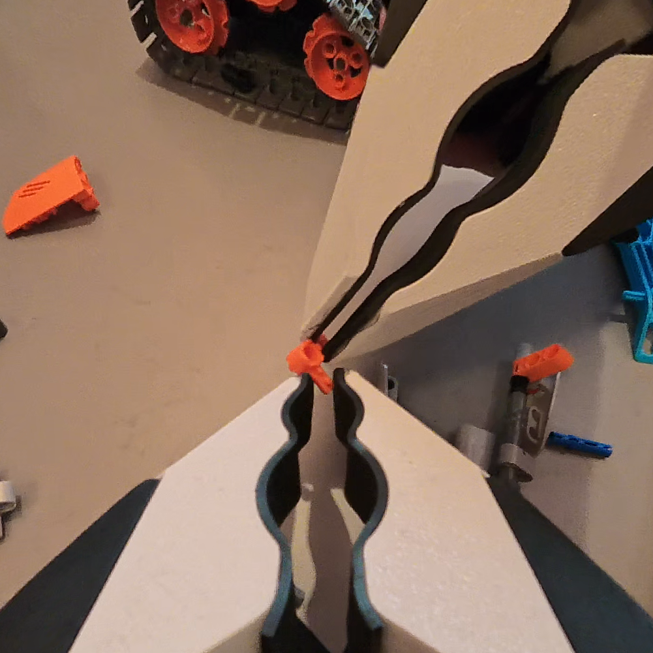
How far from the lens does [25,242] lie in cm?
23.3

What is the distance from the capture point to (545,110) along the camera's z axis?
132mm

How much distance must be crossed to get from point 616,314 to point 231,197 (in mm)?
184

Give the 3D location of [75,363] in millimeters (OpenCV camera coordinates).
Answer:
(-96, 16, 202)

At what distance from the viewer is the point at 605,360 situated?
8.99 inches

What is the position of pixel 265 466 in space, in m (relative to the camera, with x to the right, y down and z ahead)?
(-0.011, 0.027, 0.094)

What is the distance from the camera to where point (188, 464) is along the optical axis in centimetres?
9.5

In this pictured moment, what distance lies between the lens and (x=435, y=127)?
0.127 meters

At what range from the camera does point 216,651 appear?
59mm

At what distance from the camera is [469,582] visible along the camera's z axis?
0.069 meters

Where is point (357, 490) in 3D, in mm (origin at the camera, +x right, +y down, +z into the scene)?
(6, 34, 102)

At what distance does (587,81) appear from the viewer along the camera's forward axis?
0.408 ft

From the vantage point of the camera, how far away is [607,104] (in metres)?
0.125
